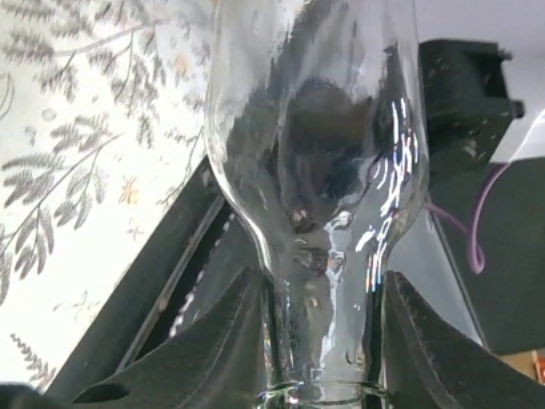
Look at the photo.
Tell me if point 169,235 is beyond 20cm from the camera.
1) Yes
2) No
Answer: 1) Yes
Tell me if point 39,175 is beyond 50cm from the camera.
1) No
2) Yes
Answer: 1) No
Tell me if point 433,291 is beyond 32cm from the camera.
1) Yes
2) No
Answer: 1) Yes
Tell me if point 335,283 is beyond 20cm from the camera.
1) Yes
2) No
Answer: 2) No
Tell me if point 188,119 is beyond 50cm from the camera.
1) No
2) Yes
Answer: 1) No
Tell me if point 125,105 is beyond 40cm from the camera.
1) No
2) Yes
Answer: 1) No
